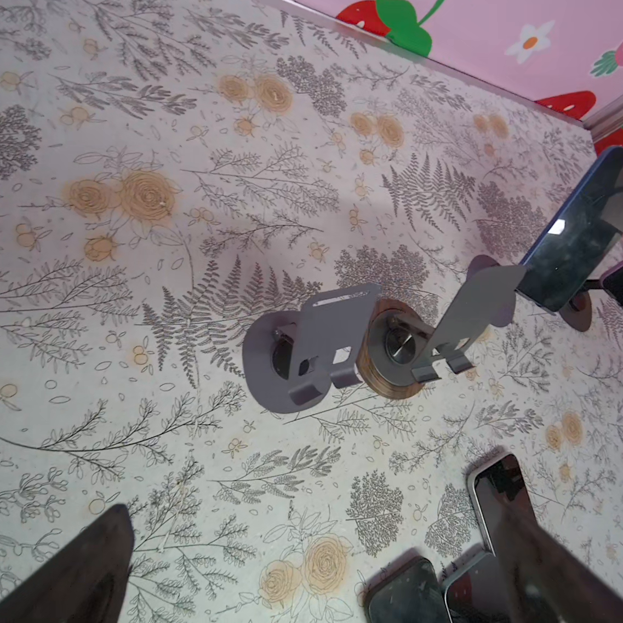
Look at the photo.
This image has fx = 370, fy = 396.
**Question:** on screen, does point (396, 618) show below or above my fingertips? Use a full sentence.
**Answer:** In the 2D image, point (396, 618) is below the fingertips.

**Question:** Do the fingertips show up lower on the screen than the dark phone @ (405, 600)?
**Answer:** No.

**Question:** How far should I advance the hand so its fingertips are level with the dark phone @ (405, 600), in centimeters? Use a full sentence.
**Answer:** The fingertips would come level with the dark phone @ (405, 600) after a forward move of 11.3 centimeters.

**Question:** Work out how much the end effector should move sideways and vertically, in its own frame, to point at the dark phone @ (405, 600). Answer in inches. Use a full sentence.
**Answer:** The alignment correction needed for the dark phone @ (405, 600) in the gripper's frame is 3.1 inches right and 9.9 inches down.

